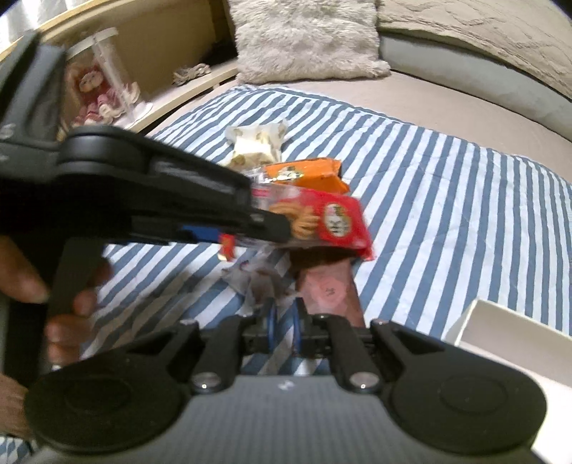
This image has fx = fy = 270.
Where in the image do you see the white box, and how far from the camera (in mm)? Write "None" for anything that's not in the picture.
x=501, y=321, 122 millimeters
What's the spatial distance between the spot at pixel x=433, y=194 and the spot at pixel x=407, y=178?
Roughly 35 millimeters.
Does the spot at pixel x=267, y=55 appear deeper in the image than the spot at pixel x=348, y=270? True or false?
True.
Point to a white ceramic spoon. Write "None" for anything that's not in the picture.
None
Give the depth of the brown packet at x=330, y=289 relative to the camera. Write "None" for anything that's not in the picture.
Roughly 195 millimeters.
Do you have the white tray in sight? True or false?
True.
